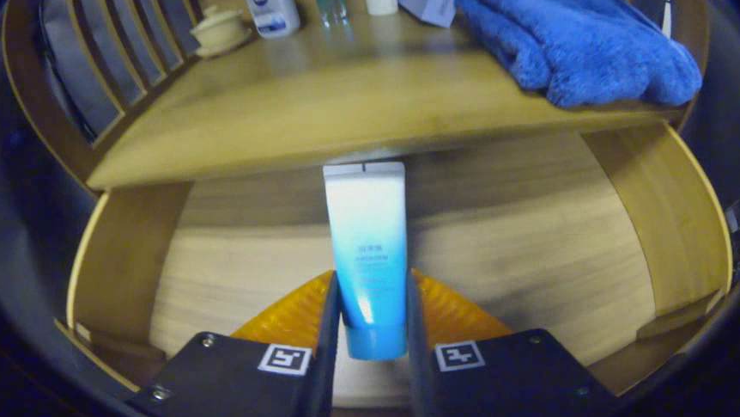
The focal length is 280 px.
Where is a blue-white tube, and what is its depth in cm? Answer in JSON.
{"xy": [368, 253], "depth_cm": 13.7}
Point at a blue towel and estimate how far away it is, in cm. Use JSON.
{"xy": [577, 42], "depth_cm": 11.0}
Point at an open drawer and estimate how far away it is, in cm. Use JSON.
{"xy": [504, 253], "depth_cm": 21.4}
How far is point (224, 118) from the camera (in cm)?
19.2
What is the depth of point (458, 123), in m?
0.149
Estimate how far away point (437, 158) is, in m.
0.300
